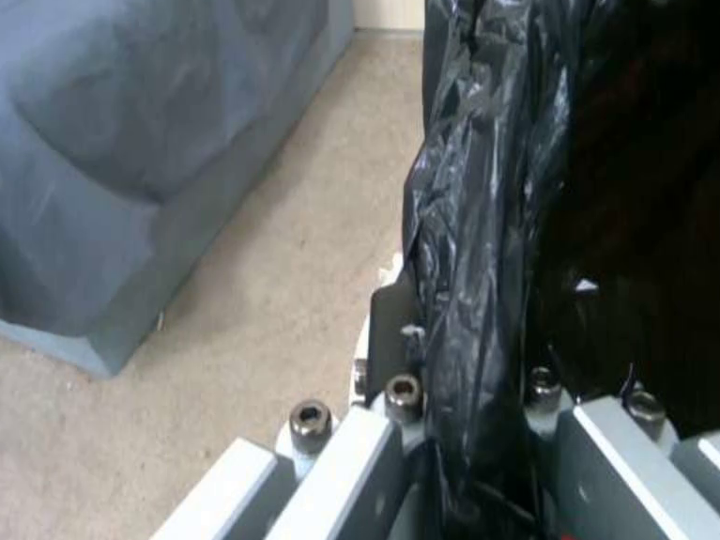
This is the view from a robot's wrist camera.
What's the range from the camera to point (295, 532)? Give it in cm. No need to be exact. 7 cm
I'm trying to tell which is farther from the camera, point (223, 267) or point (121, 463). point (223, 267)
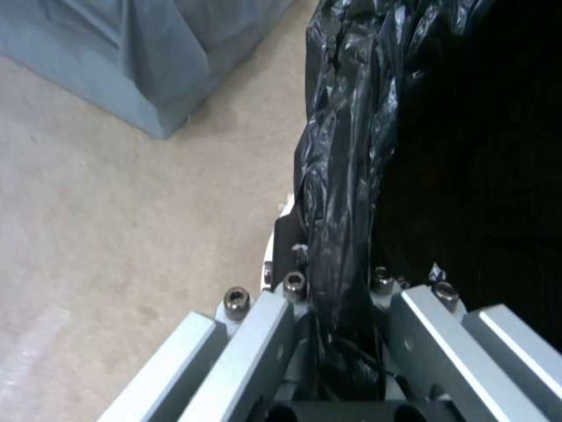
What's the range from the camera to point (96, 90)? Give it in cm. No need to be exact. 69 cm
I'm trying to tell which is farther from the camera, point (81, 208) or point (65, 107). point (65, 107)
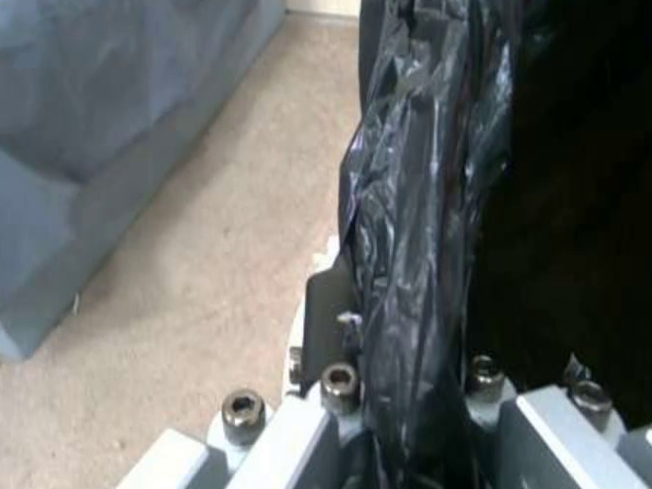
What's the range from the camera to point (39, 339)? Give it in cm. No need to be exact. 58 cm
I'm trying to tell which is farther from the camera, point (135, 357) or point (320, 51). point (320, 51)
